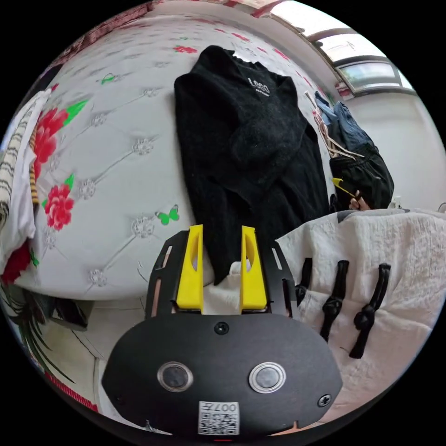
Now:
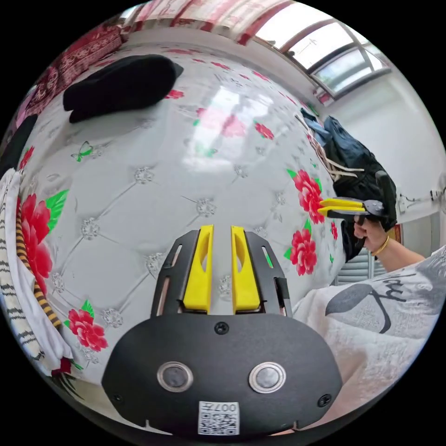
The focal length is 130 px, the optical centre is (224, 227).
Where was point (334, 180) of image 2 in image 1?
[332, 157]
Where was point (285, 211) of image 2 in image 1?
hidden
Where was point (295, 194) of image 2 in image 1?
hidden
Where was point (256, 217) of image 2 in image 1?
hidden
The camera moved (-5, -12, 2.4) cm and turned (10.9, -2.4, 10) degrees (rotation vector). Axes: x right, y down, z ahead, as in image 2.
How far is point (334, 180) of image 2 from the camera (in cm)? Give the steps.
In image 1: (332, 157)
Lens distortion: too large to triangulate
Depth ≈ 50.7 cm
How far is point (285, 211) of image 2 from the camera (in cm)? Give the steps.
In image 1: hidden, so can't triangulate
Depth ≈ 28.0 cm
